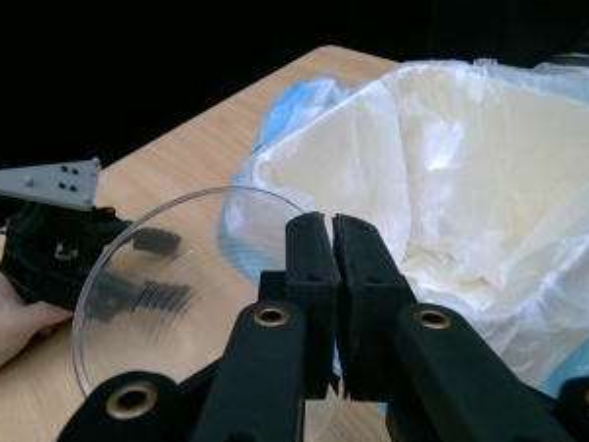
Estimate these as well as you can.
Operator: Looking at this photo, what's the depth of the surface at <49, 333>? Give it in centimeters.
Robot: 36.0 cm, roughly.
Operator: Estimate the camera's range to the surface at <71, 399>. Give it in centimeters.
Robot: Estimated at 31.7 cm.
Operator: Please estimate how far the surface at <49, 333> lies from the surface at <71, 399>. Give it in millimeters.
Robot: Approximately 71 mm.
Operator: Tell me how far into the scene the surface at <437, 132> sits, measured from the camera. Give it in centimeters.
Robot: The camera is 29.2 cm from the surface at <437, 132>.
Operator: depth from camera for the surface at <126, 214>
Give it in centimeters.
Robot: About 46.6 cm.
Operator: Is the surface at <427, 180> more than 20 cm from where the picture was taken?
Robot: Yes
